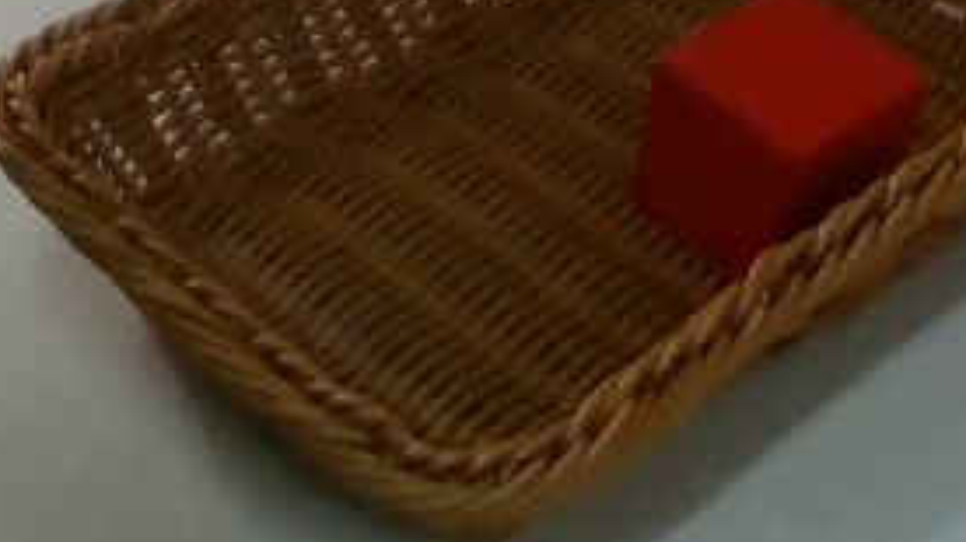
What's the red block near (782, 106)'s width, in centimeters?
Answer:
7.0 cm
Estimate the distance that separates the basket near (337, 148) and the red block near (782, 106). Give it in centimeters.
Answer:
13.4 cm
